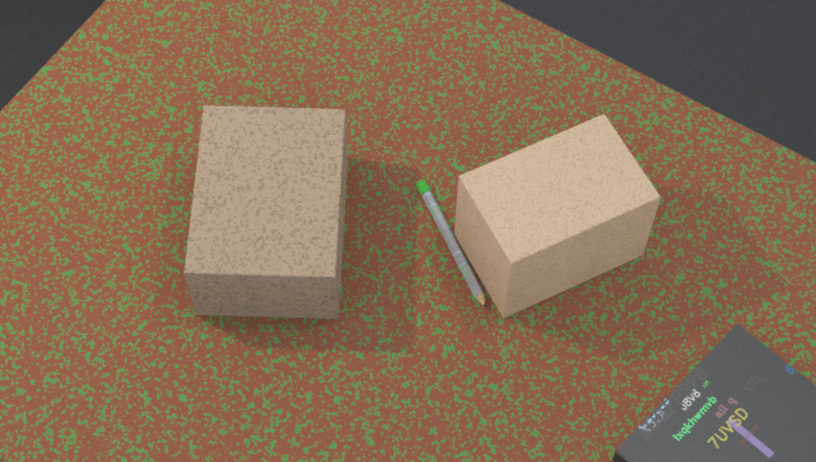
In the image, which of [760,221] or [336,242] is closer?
[336,242]

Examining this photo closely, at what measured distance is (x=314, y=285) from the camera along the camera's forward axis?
1.145 m

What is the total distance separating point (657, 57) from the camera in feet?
7.267

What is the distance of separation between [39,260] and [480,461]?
1.322 ft

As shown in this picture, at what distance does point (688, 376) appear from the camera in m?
1.153

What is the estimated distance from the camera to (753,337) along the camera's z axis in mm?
1170

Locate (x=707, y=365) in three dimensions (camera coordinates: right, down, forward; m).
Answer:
(0.237, 0.106, 1.158)

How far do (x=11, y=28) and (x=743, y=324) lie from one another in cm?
141.2

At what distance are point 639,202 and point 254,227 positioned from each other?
0.301 m

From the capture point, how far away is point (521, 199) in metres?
1.141

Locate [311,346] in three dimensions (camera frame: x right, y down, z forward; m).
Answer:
(-0.078, 0.093, 1.185)

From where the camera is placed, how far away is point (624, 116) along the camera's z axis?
1.295 m

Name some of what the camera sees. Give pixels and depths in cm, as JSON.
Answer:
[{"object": "box", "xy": [554, 215], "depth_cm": 113.5}]

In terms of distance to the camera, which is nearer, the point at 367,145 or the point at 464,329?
the point at 464,329

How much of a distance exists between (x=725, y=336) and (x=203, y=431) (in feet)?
1.378

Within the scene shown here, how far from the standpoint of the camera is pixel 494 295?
1.196 m

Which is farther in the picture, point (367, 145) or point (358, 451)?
point (367, 145)

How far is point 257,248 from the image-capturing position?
3.751 feet
